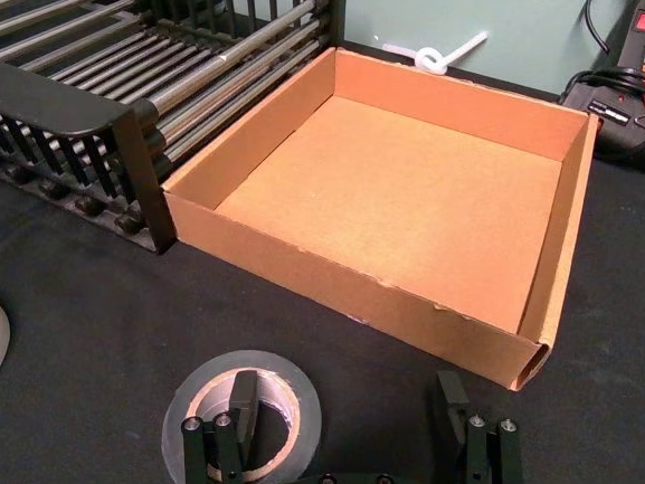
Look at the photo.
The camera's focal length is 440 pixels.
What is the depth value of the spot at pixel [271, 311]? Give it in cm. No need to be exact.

23 centimetres.

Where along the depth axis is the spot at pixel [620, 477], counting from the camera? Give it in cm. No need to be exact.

17 centimetres.

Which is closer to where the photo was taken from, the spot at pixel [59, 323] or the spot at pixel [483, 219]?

The spot at pixel [59, 323].

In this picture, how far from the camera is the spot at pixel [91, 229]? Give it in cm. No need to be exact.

27 centimetres.

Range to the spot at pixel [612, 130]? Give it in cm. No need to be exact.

30 centimetres.

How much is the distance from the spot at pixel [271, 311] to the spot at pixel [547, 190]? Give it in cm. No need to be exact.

20 centimetres.

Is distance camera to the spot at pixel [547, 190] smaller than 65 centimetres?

Yes.

